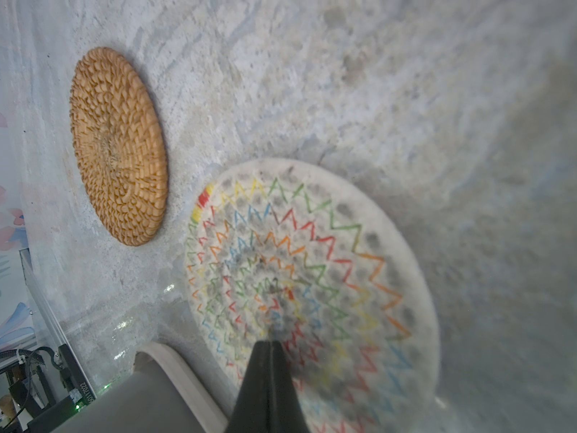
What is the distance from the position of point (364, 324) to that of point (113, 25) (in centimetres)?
17.1

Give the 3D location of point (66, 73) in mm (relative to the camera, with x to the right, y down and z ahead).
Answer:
(-158, -96, 158)

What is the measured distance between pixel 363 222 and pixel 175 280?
0.117m

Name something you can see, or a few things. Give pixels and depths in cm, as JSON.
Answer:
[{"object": "pale woven coaster", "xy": [333, 233], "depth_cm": 7.2}]

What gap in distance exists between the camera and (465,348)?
6.8 centimetres

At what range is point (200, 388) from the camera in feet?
0.456

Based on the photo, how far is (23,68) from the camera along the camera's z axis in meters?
0.202

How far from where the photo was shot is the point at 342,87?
6.9cm

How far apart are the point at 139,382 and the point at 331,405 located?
0.119 m

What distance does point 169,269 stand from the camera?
0.138 metres

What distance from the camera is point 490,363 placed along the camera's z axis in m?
0.065

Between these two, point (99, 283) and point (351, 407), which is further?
point (99, 283)

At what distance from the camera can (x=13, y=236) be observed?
409 millimetres

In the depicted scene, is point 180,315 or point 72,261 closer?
point 180,315

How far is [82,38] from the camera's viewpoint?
0.446 feet

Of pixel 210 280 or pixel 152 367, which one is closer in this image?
pixel 210 280

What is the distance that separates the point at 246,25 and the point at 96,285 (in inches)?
9.97

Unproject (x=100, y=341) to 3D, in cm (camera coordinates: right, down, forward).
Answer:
(-21.0, 13.0, 25.1)
